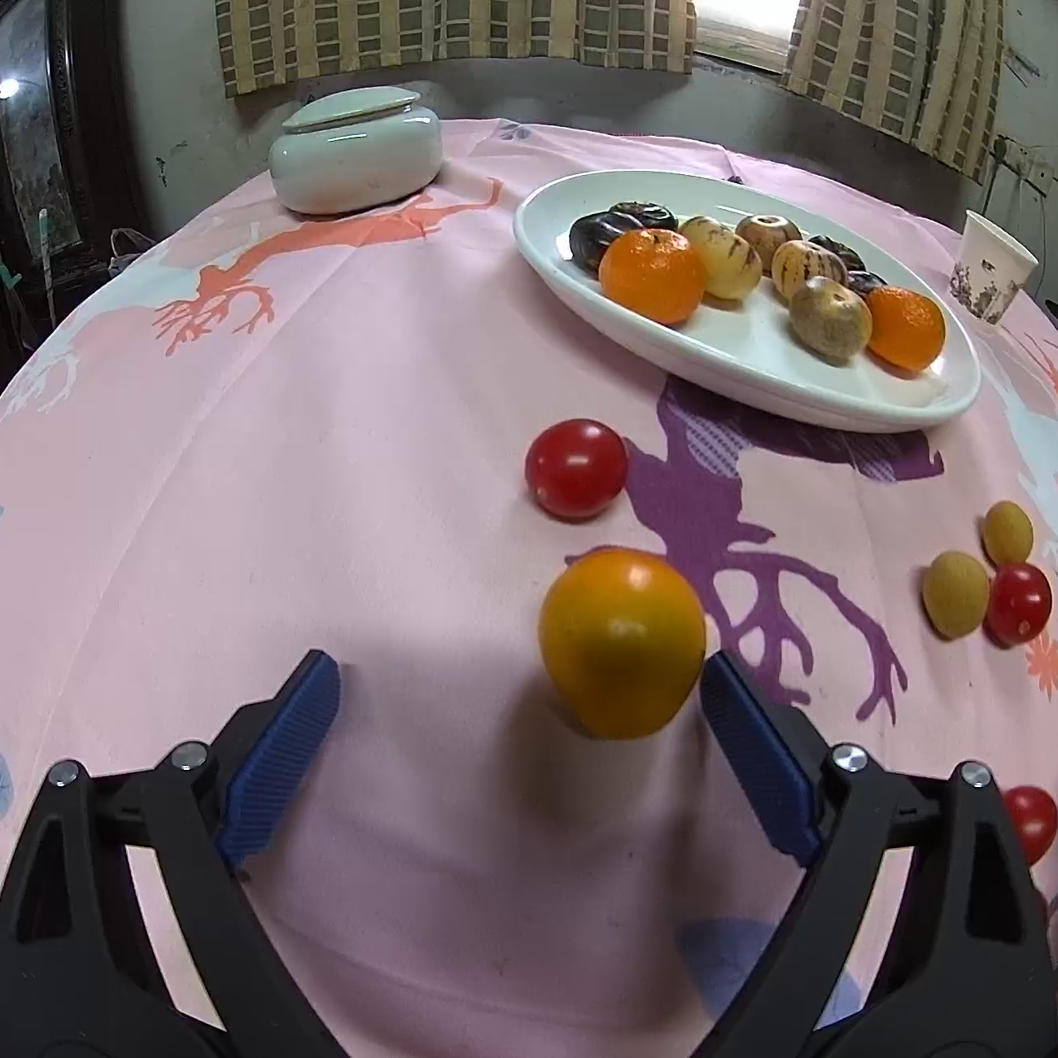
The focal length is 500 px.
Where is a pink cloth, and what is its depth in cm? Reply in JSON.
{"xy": [275, 488], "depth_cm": 15.3}
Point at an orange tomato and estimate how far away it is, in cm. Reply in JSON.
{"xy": [622, 644], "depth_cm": 9.5}
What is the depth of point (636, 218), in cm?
22.6
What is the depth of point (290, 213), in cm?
31.3
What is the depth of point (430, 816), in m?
0.100
